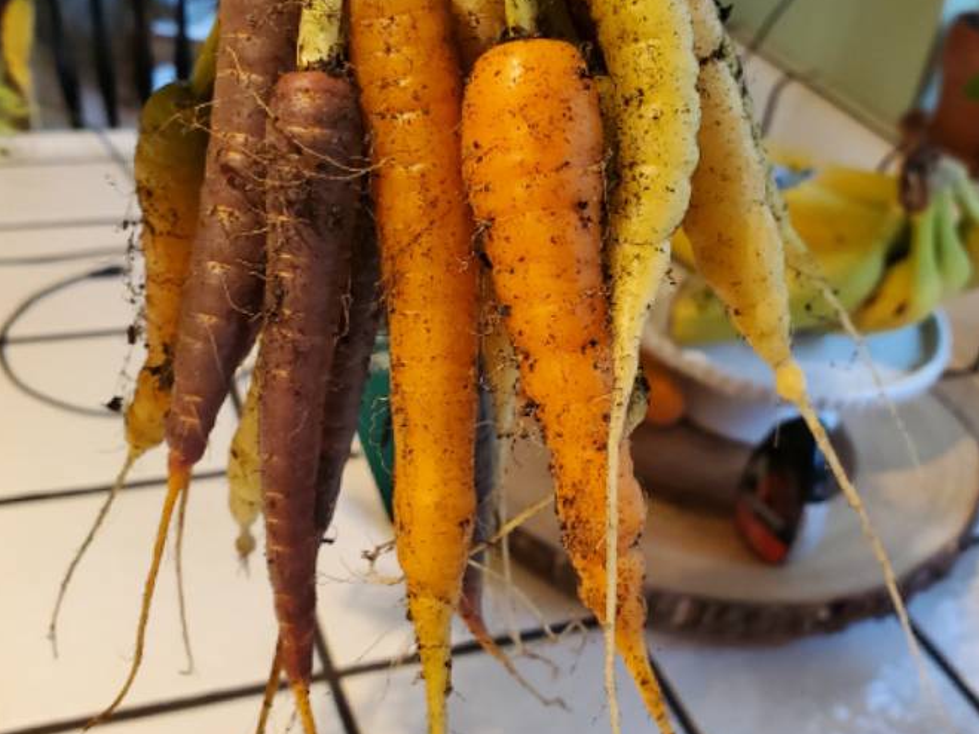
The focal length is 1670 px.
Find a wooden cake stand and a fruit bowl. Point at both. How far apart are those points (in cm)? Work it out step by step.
Wooden cake stand: at (819, 572), depth ~ 115.2 cm
Fruit bowl: at (823, 361), depth ~ 122.6 cm
Difference across the image ~ 14.5 cm
Depth difference = 122.6 - 115.2 = 7.4 cm
Distance = sqrt(difference across the image**2 + depth difference**2) = sqrt(14.5**2 + 7.4**2) = 16.3 cm
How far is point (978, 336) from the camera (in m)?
1.466
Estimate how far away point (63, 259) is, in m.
1.435
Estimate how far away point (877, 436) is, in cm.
130.6
